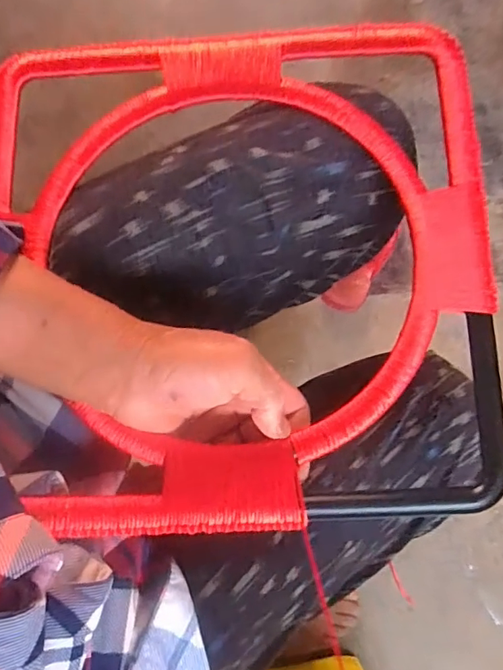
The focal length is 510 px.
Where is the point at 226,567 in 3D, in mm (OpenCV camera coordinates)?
(-16, 148, 317)

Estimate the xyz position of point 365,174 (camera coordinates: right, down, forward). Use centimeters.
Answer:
(7.8, -10.9, 35.9)

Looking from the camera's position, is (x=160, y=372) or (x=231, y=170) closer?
(x=160, y=372)

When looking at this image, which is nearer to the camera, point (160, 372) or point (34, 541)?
point (34, 541)

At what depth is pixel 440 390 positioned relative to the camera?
0.396 metres

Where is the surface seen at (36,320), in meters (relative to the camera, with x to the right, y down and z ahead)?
(-0.116, -0.007, 0.276)

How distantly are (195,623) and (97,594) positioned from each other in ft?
0.235

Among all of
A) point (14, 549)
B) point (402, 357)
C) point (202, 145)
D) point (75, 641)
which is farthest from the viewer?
point (202, 145)

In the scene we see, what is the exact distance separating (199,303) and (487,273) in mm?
191

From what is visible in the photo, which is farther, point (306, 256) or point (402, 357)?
point (306, 256)

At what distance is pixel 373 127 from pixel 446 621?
64.8 centimetres

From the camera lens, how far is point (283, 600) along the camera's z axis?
32.6cm

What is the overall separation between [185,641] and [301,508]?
108 millimetres

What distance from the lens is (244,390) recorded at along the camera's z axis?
0.924 feet

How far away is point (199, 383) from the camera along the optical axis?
277 mm

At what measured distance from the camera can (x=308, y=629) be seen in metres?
0.653

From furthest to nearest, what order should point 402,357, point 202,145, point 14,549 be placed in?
point 202,145 > point 402,357 > point 14,549

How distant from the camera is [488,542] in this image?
712 millimetres

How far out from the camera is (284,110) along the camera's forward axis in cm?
35.9

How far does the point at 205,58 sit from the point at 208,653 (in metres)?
0.391

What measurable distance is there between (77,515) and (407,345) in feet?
0.721

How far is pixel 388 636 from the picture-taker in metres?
0.662

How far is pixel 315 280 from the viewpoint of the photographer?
1.328 feet
